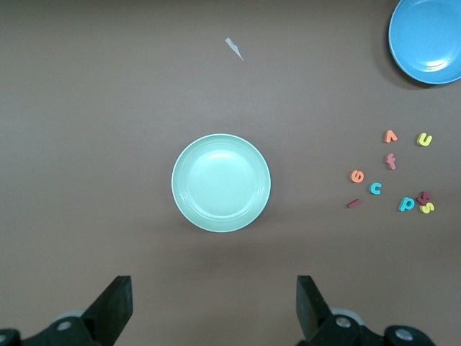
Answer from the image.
gripper pushed 800 millimetres where it points... still short of the plate seen at [221, 176]? Yes or no?
No.
Given the wrist camera frame, should the end effector be moved up or down to point directly at the plate seen at [221, 176]?
Up.
